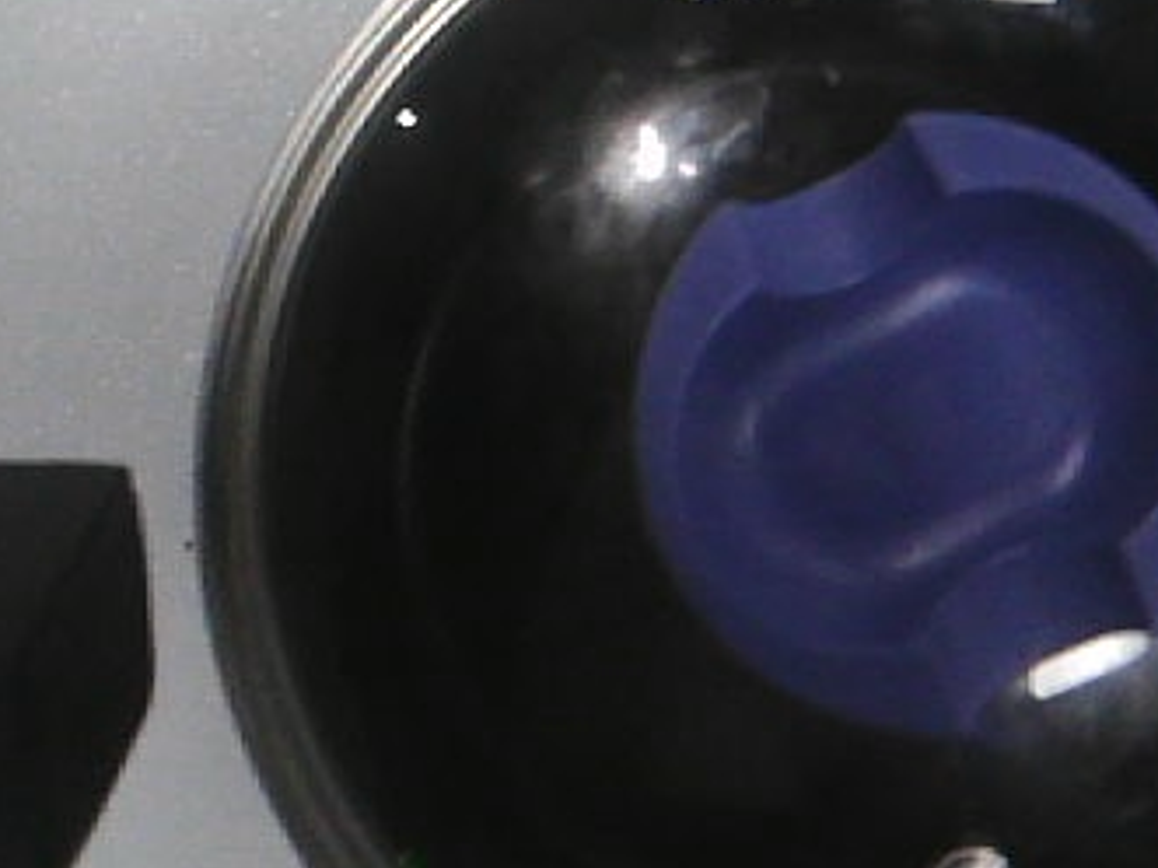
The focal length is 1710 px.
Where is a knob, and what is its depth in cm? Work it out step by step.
Pixel: (949, 435)
Opposite edges: (824, 181), (1049, 655)
Span in pixels = √((1049 − 824)² + (655 − 181)²) = 525 px
Physical span ≈ 5.2 cm
Depth = focal length × physical span / span in pixels = 1710 × 5.2 / 525 = 16.9 cm
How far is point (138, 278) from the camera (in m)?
0.31
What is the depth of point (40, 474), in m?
0.10
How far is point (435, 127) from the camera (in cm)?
22.4
